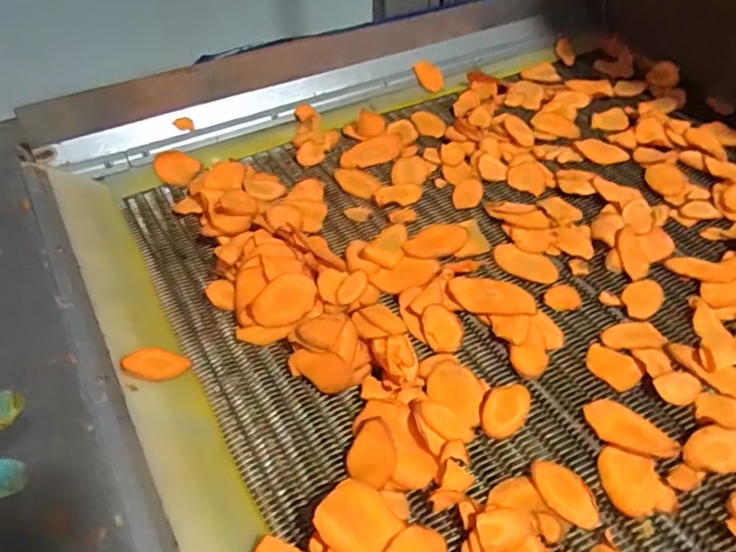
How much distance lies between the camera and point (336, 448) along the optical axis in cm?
41.9

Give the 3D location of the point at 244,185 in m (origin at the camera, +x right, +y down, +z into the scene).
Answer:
(-0.140, -0.102, 0.624)

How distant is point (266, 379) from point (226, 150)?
0.344m

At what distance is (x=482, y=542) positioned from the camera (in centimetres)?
36.0

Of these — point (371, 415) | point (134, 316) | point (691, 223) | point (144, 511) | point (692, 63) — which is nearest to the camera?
point (144, 511)

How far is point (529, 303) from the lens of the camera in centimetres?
50.5

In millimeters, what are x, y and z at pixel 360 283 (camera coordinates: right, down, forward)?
(-8, 7, 523)

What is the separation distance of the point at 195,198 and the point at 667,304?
498 millimetres

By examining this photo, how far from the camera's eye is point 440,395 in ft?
1.463

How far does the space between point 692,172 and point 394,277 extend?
1.273 ft

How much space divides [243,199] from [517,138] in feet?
1.128

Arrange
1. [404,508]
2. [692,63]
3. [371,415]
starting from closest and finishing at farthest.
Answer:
[404,508] → [371,415] → [692,63]

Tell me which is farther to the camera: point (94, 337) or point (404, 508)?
point (94, 337)

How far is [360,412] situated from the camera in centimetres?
43.4

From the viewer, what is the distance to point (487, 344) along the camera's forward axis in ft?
1.581

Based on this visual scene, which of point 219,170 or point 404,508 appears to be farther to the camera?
point 219,170

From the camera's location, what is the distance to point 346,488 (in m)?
0.376

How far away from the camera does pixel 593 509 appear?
15.10 inches

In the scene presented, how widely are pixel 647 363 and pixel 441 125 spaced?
0.398 m

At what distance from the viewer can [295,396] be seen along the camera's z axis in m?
0.458

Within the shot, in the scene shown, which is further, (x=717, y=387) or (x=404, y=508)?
(x=717, y=387)

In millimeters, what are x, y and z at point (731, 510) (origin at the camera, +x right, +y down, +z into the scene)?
(249, 161, 378)

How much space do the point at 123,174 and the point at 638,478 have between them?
2.018 feet
